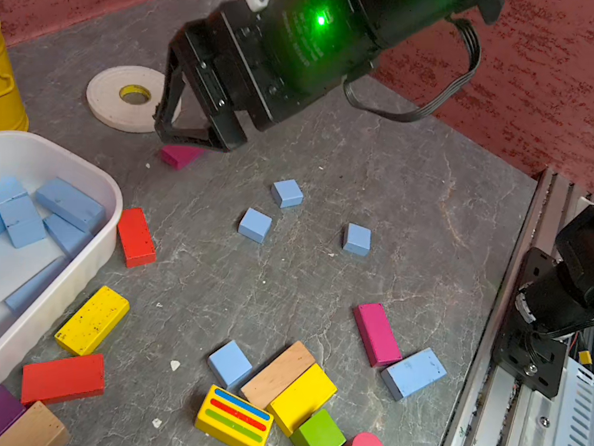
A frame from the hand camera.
1. Report the depth value at pixel column 213, row 103.
A: 22.9 cm
B: 45.8 cm
C: 91.8 cm
D: 183.8 cm
A
2. I want to know how far pixel column 244, row 357 is from pixel column 80, row 319.
A: 14.9 cm
B: 4.6 cm
C: 8.3 cm
A
3. Of the two, pixel column 8, row 214 and pixel column 351, row 5, which is closest to the camera?
A: pixel column 8, row 214
B: pixel column 351, row 5
B
4. I want the depth gap: how far behind pixel column 215, row 107 is pixel column 244, row 357?
A: 12.6 cm
B: 7.9 cm
A
5. how far behind pixel column 80, row 319, depth-wise, is pixel column 269, row 299?
A: 2.9 cm
B: 4.9 cm
C: 8.4 cm
D: 1.7 cm
C
